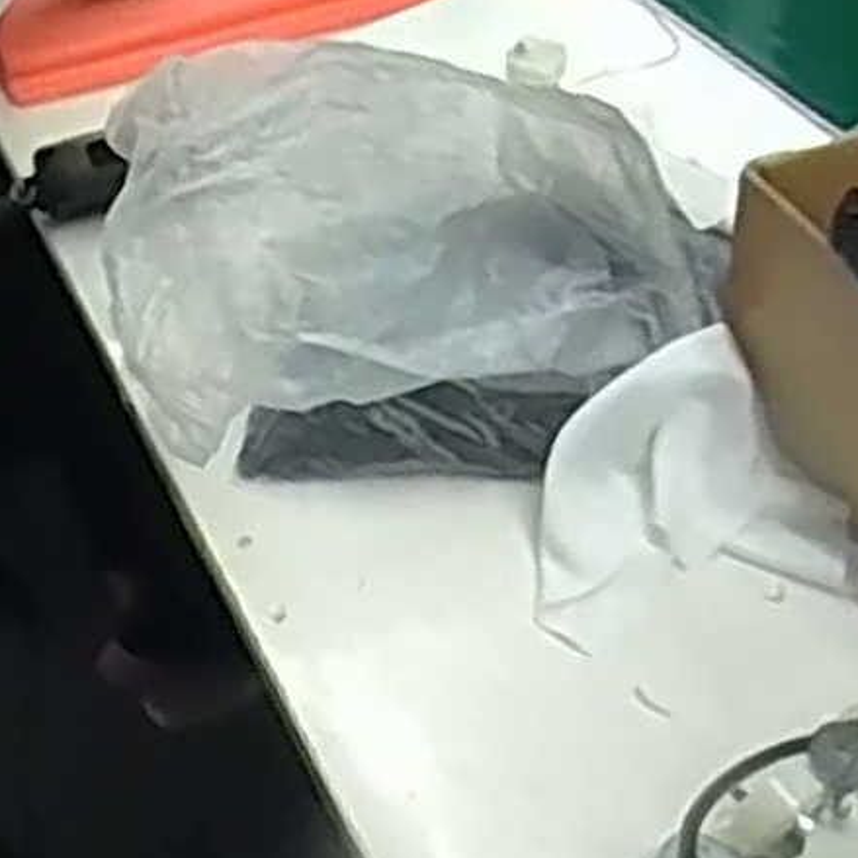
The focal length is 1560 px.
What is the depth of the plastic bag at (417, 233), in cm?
63.7
